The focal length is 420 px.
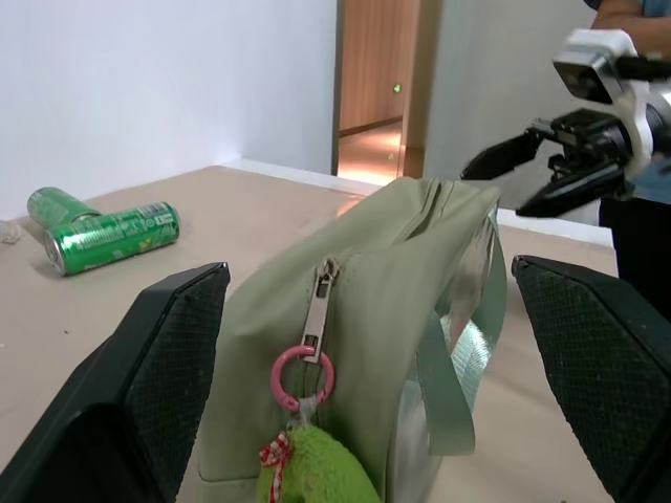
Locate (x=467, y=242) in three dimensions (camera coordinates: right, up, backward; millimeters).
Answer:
(59, 4, -185)

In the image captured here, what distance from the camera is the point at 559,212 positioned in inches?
11.08

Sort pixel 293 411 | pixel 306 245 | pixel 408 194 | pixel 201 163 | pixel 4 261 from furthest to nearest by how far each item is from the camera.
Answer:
pixel 201 163, pixel 4 261, pixel 408 194, pixel 306 245, pixel 293 411

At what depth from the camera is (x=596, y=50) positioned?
0.27m

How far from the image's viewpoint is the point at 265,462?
0.12m

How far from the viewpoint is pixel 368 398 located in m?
0.13

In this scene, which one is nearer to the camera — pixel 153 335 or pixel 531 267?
pixel 153 335

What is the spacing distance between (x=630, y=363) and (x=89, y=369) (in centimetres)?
8.3

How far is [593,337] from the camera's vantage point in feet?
0.24

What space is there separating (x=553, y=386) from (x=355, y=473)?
2.35 inches

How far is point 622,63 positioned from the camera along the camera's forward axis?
26.8cm

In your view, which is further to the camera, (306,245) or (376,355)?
(306,245)

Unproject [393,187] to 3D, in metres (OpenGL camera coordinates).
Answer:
(0.037, 0.042, -0.271)

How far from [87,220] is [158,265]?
0.09 metres

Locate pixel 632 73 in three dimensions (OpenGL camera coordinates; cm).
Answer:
(19.2, 11.6, -26.5)

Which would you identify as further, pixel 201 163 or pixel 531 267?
pixel 201 163

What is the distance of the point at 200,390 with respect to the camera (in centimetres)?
7.9

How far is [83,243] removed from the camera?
43.7cm

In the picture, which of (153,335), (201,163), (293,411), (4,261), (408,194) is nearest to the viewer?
(153,335)

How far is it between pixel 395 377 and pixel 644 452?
0.238 ft

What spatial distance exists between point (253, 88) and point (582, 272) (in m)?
0.99

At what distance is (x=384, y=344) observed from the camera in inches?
5.39

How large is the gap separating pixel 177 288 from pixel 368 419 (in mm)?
77
